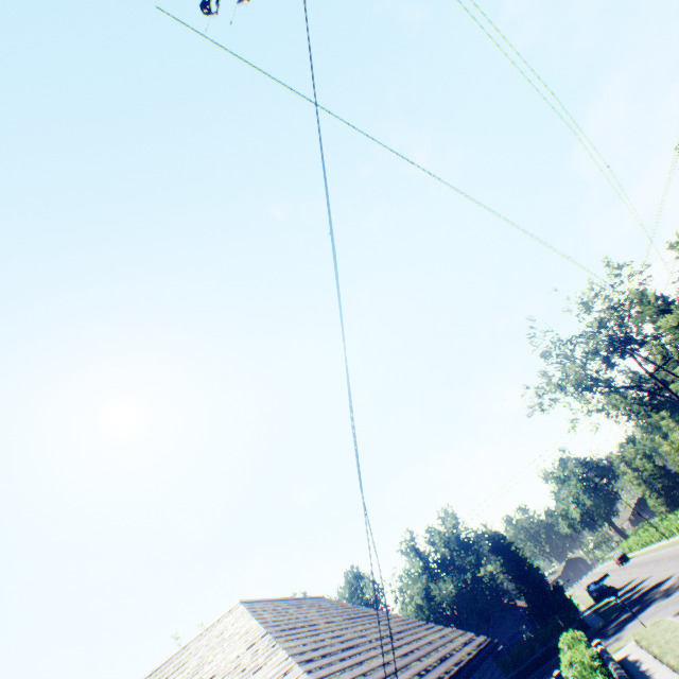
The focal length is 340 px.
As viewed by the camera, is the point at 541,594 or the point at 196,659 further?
the point at 541,594

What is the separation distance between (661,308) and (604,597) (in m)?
35.7

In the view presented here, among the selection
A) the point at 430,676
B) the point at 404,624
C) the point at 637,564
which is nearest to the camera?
the point at 430,676

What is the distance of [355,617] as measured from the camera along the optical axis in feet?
37.5

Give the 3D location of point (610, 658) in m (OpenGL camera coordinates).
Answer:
(10.95, -12.88, -13.72)

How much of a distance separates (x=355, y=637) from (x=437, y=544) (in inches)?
1280

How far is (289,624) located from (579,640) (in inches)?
528

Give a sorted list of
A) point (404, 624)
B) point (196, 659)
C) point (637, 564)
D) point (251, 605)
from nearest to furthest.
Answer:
point (196, 659), point (251, 605), point (404, 624), point (637, 564)

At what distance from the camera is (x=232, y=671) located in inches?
300

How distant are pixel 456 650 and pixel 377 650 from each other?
286 cm

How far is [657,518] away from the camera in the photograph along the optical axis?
69250mm

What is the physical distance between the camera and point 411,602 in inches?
1410

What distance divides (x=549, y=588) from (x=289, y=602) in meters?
36.3

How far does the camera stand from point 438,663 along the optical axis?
25.5 ft

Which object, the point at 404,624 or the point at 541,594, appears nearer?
the point at 404,624

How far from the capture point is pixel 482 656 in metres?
9.08

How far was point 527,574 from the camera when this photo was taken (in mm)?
33688

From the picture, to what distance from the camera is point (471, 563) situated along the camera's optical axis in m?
34.9

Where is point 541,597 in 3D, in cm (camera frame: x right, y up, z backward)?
(1905, -2435, -3200)

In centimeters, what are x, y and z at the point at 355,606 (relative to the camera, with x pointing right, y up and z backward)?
(67, -1085, -1380)

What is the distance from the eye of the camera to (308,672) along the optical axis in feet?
19.5

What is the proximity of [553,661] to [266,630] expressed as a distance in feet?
103

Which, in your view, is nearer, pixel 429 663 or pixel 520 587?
pixel 429 663
